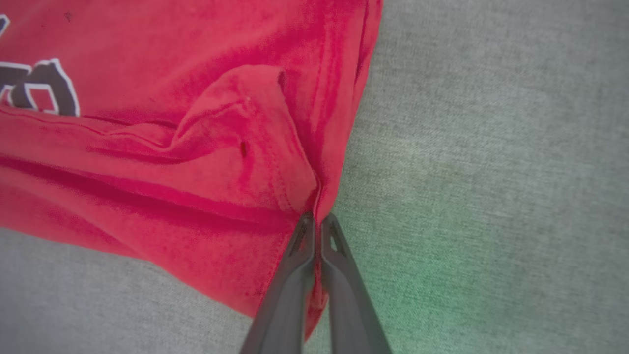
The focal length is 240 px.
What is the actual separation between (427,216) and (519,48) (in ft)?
0.265

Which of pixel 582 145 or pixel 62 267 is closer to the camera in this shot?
pixel 582 145

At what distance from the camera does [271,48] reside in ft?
0.331

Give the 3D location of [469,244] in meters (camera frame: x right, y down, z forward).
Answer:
(0.063, 0.027, 0.097)

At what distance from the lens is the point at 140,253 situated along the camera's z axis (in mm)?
111

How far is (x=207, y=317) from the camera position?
4.52 inches

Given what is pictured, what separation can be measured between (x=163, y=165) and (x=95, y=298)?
0.296 feet

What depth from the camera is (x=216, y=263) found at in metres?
0.103

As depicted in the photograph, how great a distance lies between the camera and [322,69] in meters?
0.099

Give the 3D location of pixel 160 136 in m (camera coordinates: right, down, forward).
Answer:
(-0.068, -0.018, 0.107)

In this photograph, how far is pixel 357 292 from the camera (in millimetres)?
62

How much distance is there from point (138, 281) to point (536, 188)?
0.187m

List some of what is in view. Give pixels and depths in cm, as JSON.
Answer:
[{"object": "garment", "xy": [197, 162], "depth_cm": 10.5}]

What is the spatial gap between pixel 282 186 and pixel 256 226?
0.022 meters

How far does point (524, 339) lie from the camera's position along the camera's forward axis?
0.094 m

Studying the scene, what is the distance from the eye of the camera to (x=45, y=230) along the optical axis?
123 mm
